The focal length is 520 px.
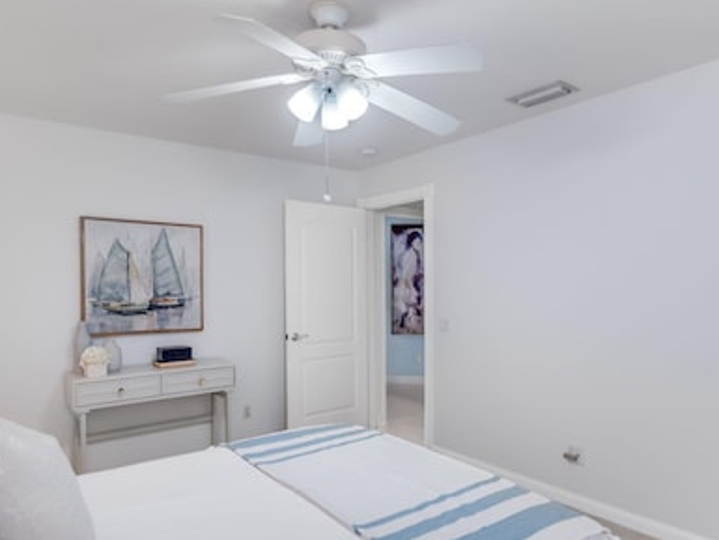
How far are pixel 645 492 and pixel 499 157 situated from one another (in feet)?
7.33

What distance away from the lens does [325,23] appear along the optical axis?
2067mm

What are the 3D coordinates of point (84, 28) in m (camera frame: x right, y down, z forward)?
(-1.13, -0.99, 2.35)

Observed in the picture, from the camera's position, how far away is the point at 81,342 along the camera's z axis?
3.55 metres

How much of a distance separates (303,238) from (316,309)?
1.95 feet

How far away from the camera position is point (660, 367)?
263 cm

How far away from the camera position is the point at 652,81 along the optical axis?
2.71 m

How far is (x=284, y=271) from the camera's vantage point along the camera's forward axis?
4320 millimetres

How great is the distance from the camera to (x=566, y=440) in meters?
3.08

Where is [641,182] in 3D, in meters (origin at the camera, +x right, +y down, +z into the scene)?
(1.52, -0.47, 2.75)

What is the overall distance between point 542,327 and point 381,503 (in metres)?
1.99

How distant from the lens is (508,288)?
348cm

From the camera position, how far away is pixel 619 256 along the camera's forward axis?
112 inches

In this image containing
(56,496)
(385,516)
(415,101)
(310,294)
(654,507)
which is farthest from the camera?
(310,294)

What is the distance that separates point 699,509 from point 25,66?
3.98 meters

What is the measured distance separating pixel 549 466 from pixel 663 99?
2211 mm

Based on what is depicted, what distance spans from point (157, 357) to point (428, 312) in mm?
1998

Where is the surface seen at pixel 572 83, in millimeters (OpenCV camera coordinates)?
(1140, -983, 2775)

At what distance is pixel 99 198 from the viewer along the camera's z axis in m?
3.74

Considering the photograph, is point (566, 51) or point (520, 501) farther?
point (566, 51)

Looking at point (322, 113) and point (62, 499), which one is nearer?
point (62, 499)

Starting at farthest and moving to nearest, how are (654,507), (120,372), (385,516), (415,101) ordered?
(120,372) > (654,507) > (415,101) > (385,516)

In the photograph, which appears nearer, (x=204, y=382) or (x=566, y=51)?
(x=566, y=51)
